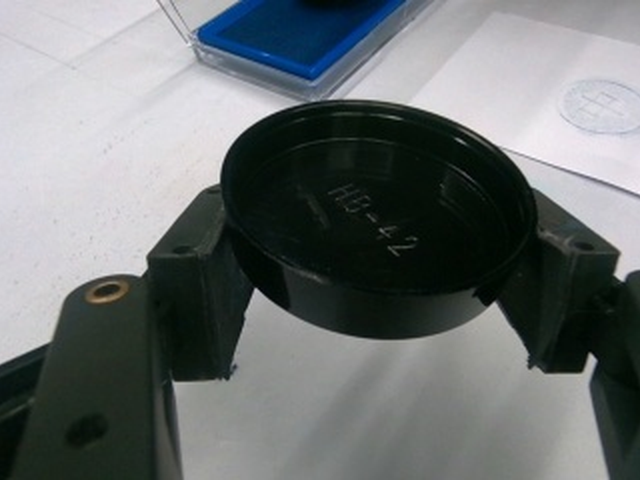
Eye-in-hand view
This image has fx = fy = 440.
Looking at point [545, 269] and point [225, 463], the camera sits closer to point [545, 269].
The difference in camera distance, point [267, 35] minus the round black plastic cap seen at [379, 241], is 134 mm.
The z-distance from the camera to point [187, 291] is 78 mm.
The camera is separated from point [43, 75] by 263 mm.
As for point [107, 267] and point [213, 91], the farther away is point [213, 91].
